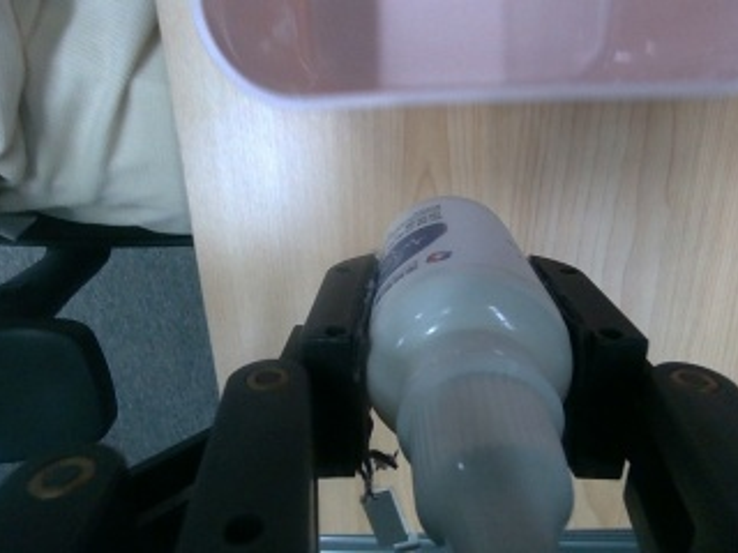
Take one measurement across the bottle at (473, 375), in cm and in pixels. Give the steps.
Actual size ≈ 3.2 cm
Endpoints: (367, 375), (570, 375)
Size in pixels = 570 - 367 = 203 px
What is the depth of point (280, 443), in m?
0.06
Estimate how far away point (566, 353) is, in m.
0.08
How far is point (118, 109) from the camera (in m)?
0.28
